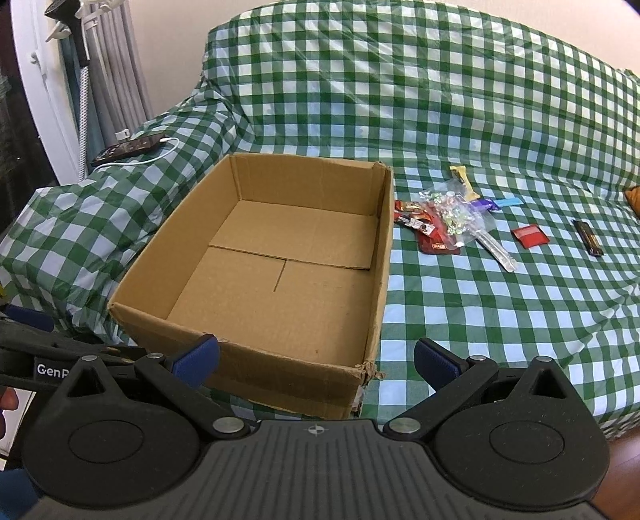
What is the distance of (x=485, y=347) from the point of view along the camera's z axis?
341 mm

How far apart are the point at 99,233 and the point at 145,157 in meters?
0.181

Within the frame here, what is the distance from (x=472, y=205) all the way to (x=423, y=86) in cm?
32.1

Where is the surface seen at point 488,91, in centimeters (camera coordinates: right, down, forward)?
(41.9, -43.2, 55.6)

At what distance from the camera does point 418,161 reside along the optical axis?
66.3 centimetres

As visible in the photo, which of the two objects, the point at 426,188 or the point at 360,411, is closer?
the point at 360,411

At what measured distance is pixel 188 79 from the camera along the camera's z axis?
0.819m

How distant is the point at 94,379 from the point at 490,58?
85.2 centimetres

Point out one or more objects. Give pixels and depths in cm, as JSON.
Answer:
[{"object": "green-and-white checked cloth", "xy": [440, 100], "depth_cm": 59.4}]

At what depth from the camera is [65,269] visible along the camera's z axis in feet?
0.917

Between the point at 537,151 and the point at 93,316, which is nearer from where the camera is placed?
the point at 93,316

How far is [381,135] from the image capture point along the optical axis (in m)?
0.673

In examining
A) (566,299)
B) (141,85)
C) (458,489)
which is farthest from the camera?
(141,85)

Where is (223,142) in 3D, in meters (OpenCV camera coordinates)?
(-0.221, -0.290, 0.631)

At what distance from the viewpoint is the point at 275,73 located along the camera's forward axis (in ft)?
2.042

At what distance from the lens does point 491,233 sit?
49.6cm

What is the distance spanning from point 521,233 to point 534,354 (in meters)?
0.272

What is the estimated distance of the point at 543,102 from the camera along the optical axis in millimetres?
522
